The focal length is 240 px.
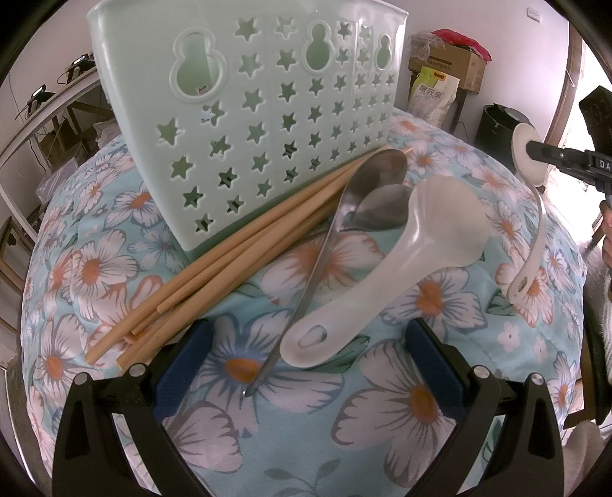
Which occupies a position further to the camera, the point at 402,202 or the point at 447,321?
the point at 402,202

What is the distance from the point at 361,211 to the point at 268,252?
72 mm

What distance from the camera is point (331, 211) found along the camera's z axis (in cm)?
16.0

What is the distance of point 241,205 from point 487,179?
0.26 metres

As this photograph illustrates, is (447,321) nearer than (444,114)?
Yes

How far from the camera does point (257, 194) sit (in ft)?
0.43

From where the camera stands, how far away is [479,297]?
4.76 inches

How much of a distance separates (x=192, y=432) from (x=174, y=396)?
3.0cm

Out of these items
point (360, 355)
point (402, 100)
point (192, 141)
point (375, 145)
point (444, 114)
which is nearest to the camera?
point (192, 141)

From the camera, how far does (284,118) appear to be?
4.27 inches

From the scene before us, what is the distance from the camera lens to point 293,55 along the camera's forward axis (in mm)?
83

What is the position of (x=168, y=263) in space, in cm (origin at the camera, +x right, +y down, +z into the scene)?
(-9.2, 0.5, 13.7)

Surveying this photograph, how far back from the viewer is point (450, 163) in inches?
8.29

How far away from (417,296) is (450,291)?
2.5 cm

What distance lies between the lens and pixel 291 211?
0.14 meters

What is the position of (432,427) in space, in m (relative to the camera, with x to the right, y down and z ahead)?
(0.062, 0.085, 0.081)

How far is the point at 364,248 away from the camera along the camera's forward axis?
14.3cm

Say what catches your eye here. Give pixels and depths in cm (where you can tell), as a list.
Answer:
- mint green basket [260, 115]: 9.8 cm
- floral cloth [314, 428]: 8.7 cm
- translucent white rice paddle [402, 252]
- bag [432, 92]: 109.1 cm
